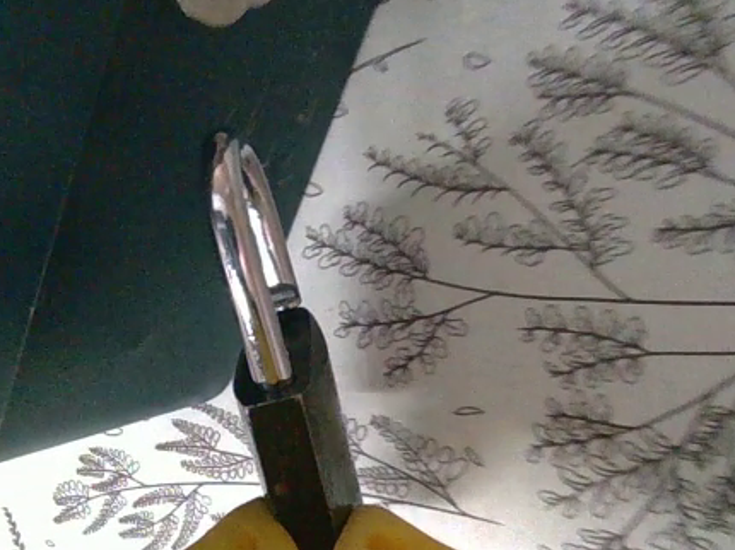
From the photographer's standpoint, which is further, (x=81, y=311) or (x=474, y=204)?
(x=474, y=204)

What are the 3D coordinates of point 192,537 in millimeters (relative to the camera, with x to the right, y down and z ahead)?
(-39, 58, 143)

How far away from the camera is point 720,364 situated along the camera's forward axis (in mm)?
104

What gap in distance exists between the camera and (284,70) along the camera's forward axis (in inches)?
4.10

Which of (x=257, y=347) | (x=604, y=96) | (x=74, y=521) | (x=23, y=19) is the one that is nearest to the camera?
(x=23, y=19)

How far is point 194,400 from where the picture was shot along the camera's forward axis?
0.399 feet

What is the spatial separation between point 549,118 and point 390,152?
2.8cm

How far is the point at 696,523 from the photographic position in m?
0.105

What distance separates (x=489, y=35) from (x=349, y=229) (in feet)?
0.136

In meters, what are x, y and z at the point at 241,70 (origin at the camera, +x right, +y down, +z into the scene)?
(-0.018, -0.029, 0.094)

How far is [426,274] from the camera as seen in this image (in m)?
0.121

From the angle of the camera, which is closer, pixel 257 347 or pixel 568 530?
pixel 257 347

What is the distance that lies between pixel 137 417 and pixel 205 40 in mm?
62

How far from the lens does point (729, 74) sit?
10.3 cm

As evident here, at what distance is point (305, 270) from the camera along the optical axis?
13.1cm

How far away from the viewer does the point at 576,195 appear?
0.111 m

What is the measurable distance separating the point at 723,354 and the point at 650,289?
0.014m

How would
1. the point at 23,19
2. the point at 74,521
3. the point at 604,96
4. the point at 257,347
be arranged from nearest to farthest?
1. the point at 23,19
2. the point at 257,347
3. the point at 604,96
4. the point at 74,521

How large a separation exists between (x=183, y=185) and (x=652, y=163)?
7.1cm

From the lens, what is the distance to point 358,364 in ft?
0.416

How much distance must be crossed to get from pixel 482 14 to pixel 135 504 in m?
0.127

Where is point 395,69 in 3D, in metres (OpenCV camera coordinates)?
(0.005, -0.037, 0.123)

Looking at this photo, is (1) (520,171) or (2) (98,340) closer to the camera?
(2) (98,340)
